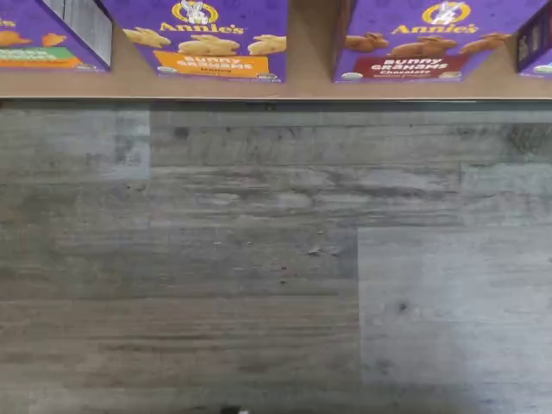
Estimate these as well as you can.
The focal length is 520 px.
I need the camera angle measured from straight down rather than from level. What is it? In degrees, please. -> 4 degrees
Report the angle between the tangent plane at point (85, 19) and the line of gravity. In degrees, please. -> 2 degrees
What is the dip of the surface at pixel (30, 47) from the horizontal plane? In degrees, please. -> 90 degrees
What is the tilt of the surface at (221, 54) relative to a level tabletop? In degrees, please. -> 90 degrees
